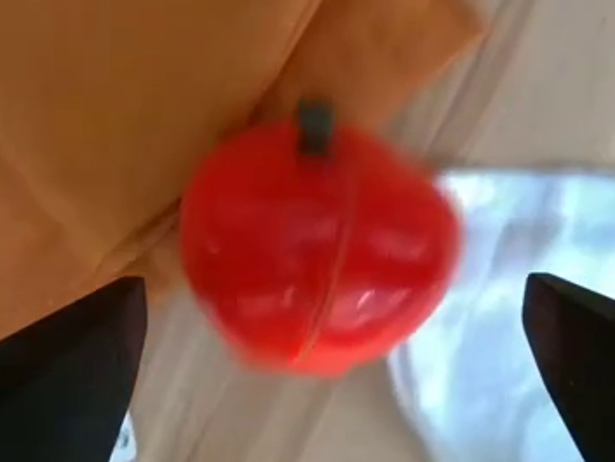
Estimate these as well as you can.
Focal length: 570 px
Query: If you ran np.flipud on the photo, which side would the orange cloth located at <4, 46> appear on, right or left? Format: JSON
Result: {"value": "left"}
Query: Of two statements, 'the orange cloth located at <4, 46> is left of the centre' and 'the orange cloth located at <4, 46> is right of the centre', which is true, the second or the first? Format: JSON
Result: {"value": "the first"}
